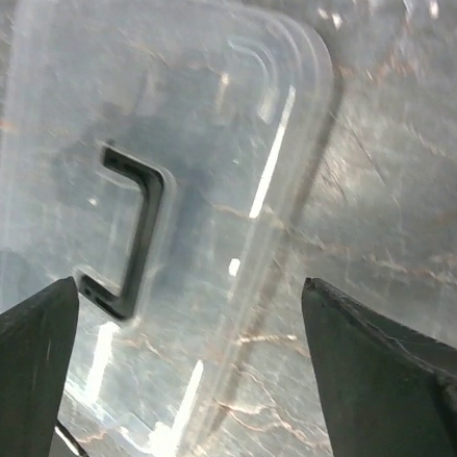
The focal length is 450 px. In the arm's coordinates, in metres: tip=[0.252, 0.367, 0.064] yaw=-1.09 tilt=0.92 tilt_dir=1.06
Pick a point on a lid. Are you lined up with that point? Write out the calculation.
Lid: at (169, 95)
Spot straight below the gripper: (264, 259)
Gap right in the picture ≈ -0.050 m
Gap up in the picture ≈ 0.072 m
Picture right, in the arm's axes = (cos(yaw), sin(yaw)) = (cos(-1.09), sin(-1.09)) = (0.462, -0.887)
Picture up, in the arm's axes = (-sin(yaw), cos(yaw)) = (0.887, 0.462)
Move = gap right × picture right + gap up × picture up = -0.050 × (0.462, -0.887) + 0.072 × (0.887, 0.462) = (0.041, 0.078) m
New position = tip + move = (0.252, 0.367) + (0.041, 0.078) = (0.293, 0.445) m
Distance to move = √(0.041² + 0.078²) = 0.088 m
Lined up (within 0.02 m)? 0.088 ≥ 0.02, so no
